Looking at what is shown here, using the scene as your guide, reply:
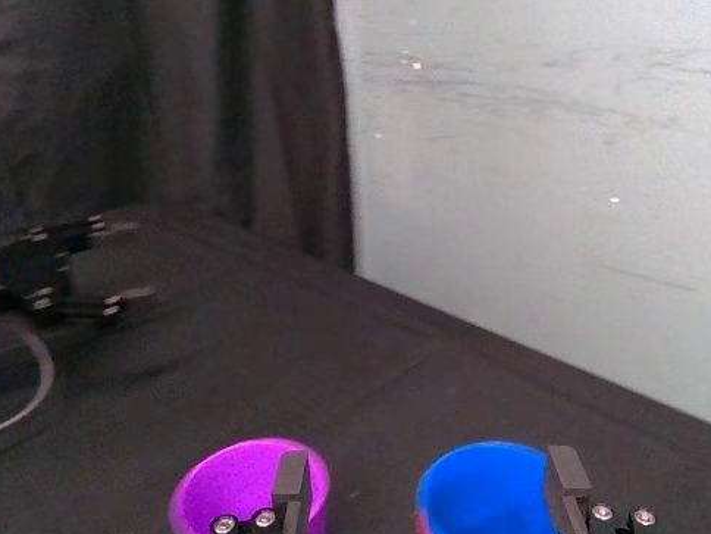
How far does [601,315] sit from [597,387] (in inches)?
13.67

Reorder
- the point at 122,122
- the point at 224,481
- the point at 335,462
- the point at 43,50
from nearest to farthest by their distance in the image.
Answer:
the point at 224,481
the point at 335,462
the point at 43,50
the point at 122,122

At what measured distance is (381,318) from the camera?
0.542 m

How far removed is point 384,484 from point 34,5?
28.06 inches

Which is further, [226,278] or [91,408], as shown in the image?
[226,278]

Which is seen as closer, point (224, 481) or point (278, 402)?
point (224, 481)

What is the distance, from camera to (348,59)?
0.932 metres

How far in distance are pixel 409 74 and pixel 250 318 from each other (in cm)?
48.6

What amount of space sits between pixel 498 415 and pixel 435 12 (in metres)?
0.598

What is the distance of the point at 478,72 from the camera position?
0.773m

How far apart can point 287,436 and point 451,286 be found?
575mm

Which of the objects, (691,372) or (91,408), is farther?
(691,372)

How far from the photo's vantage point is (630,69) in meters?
0.626

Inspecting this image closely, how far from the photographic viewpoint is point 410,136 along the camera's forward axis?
898mm

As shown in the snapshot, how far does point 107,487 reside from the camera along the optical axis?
0.366 meters

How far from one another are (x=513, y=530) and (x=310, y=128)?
2.552ft

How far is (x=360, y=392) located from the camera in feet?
1.447

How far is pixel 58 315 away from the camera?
39.6 centimetres

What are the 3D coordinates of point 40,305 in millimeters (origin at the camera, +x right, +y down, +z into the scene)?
(-206, 25, 389)

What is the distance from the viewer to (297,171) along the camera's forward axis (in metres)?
0.971

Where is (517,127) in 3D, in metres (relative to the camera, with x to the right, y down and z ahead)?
(0.213, -0.182, 0.753)

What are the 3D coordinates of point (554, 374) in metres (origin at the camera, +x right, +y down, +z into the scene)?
(0.157, 0.084, 0.443)

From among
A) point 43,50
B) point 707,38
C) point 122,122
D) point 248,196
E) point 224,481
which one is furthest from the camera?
point 248,196
